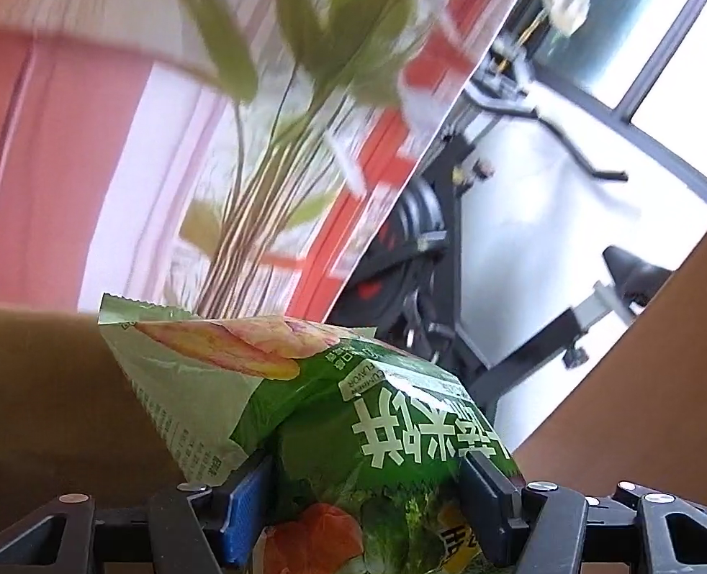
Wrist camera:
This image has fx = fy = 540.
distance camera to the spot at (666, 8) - 1.35 metres
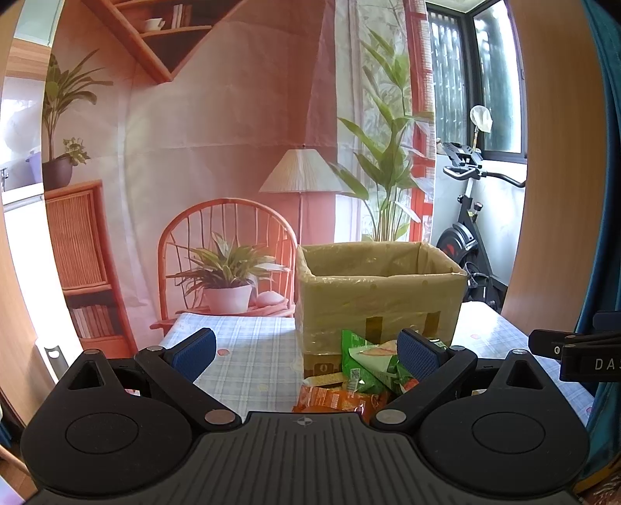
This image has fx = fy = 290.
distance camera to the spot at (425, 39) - 0.72 metres
